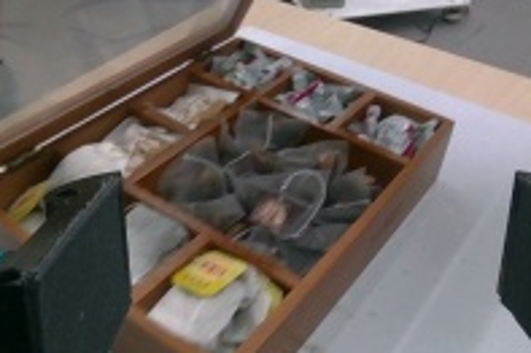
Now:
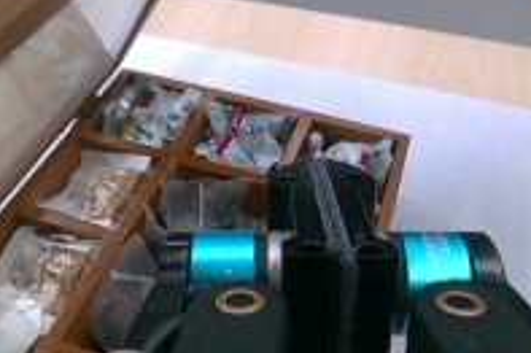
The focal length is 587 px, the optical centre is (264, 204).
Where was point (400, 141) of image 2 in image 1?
[444, 123]
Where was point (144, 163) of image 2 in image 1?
[232, 97]
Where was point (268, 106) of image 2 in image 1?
[342, 80]
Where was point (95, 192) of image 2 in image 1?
[190, 107]
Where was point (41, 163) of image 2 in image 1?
[157, 81]
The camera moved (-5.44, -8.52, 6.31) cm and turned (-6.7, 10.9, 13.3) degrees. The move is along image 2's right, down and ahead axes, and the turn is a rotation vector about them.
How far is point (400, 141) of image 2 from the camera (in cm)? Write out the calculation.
Same point in image 1: (444, 123)
Lens distortion: small
Corrected for the turn = (444, 123) rotated by (6.7, -10.9, -13.3) degrees = (300, 30)
Disparity in y = 30 - 141 = -111 px
Pixels from centre = 30 - 204 = -174 px
Depth = (focal length * move down - pixels from centre * move ahead) / disparity = (587 * (-8.52) - (-174) * 6.31) / (-111) = (-5001.24 - (-1097.94)) / (-111) = -3903.3 / (-111) = 35.2 cm
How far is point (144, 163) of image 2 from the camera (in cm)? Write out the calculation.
Same point in image 1: (232, 97)
Lens distortion: small
Corrected for the turn = (232, 97) rotated by (6.7, -10.9, -13.3) degrees = (82, 44)
Disparity in y = 44 - 163 = -119 px
Pixels from centre = 44 - 204 = -160 px
Depth = (focal length * move down - pixels from centre * move ahead) / disparity = (587 * (-8.52) - (-160) * 6.31) / (-119) = (-5001.24 - (-1009.6)) / (-119) = -3991.64 / (-119) = 33.5 cm
